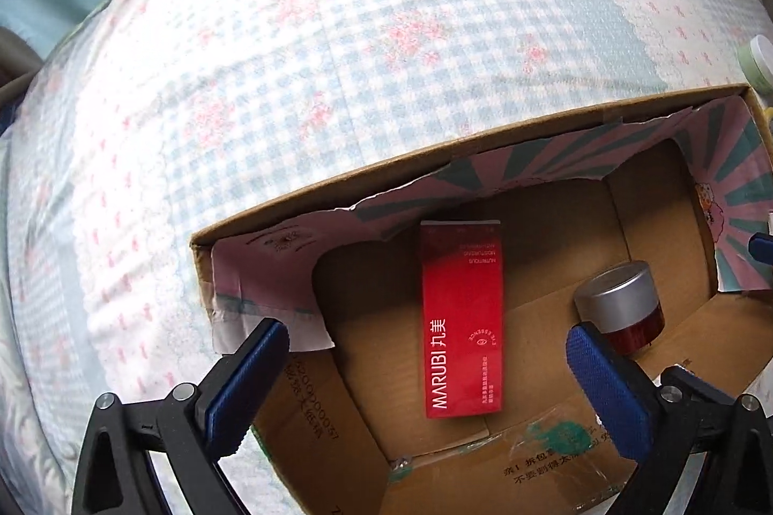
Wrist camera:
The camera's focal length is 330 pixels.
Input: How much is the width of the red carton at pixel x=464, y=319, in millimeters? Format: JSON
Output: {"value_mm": 41}
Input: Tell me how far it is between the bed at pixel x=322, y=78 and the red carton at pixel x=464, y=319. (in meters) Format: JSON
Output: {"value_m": 0.186}
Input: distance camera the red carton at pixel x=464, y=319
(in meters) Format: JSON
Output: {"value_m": 0.157}
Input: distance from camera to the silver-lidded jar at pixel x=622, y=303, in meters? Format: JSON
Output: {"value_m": 0.158}
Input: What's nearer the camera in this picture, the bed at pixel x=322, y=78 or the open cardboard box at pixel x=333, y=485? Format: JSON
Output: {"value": "open cardboard box"}
